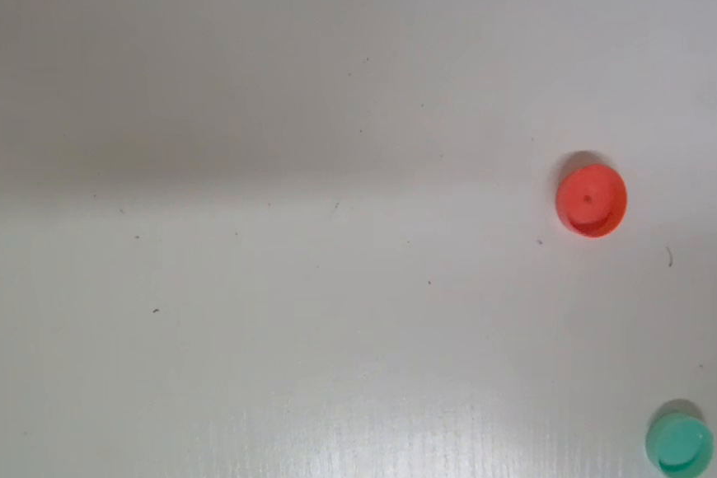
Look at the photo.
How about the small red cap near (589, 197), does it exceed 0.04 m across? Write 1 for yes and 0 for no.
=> 0
